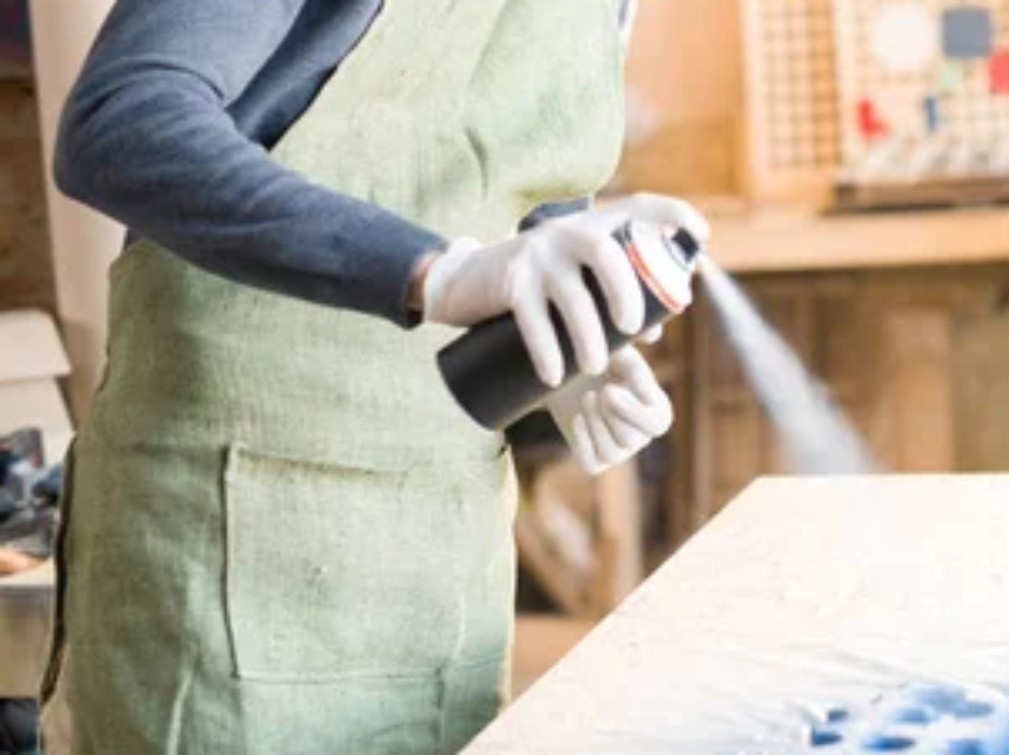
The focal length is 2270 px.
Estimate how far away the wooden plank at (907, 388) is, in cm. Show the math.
Edges: (912, 307), (912, 471)
Actual span ≈ 36.5 cm
Span in the image = 471 - 307 = 164 px
Depth = focal length * actual span / span in the image = 2270 * 36.5 / 164 = 505.2 cm
